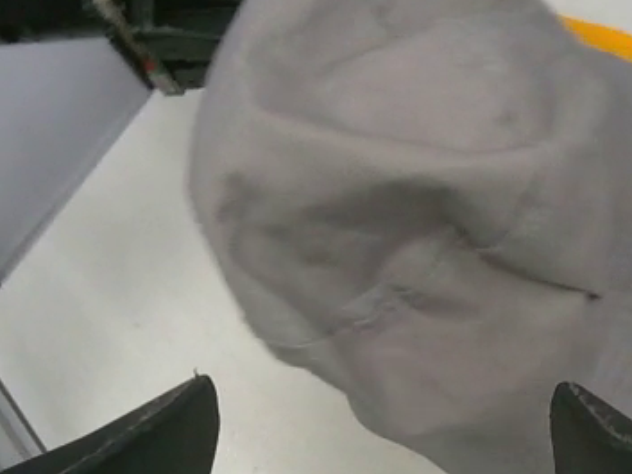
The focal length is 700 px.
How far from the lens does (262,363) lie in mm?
545

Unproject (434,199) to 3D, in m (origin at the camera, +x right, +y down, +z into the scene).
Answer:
(0.035, -0.011, 0.204)

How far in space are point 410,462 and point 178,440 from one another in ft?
1.206

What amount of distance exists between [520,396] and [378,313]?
2.26 inches

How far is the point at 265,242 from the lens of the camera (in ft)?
0.723

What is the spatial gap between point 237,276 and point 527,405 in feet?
0.359

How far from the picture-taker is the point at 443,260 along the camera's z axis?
23.4 cm

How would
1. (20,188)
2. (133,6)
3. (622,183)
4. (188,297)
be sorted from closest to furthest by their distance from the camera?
1. (622,183)
2. (133,6)
3. (188,297)
4. (20,188)

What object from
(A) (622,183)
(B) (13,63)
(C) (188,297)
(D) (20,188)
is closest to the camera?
(A) (622,183)

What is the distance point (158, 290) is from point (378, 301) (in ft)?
1.335

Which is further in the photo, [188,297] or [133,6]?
[188,297]

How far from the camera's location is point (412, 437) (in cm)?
24.0

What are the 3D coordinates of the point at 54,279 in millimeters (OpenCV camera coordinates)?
(-237, 42, 679)

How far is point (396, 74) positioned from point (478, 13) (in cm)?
4.1

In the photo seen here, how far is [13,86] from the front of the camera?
2.202 ft

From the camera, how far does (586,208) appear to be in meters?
0.209

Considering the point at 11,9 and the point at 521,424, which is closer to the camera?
the point at 521,424

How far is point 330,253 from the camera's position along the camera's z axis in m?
0.228

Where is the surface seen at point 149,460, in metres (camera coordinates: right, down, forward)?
(-0.026, 0.036, 0.113)

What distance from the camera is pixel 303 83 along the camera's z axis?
8.57 inches

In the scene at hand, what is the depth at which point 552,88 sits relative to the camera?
218mm

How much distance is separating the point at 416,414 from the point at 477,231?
0.228 ft

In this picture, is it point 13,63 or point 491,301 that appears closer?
point 491,301
